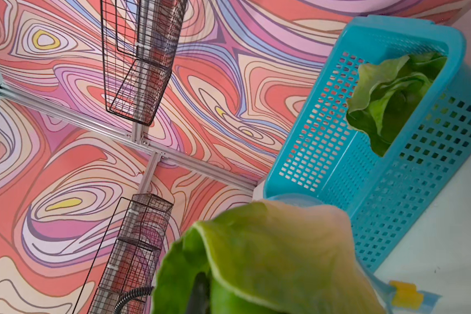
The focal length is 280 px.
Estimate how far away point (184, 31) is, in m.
0.60
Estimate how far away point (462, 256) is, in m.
0.28
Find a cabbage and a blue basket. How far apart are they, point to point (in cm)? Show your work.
Cabbage: at (394, 83), depth ≈ 30.0 cm
Blue basket: at (328, 166), depth ≈ 55.0 cm
Gap across the image ≈ 12.1 cm
Depth gap = 55.0 − 30.0 = 25.0 cm
Total distance = √(gap across the image² + depth gap²) = √(12.1² + 25.0²) = 27.8 cm
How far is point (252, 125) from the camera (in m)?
0.78
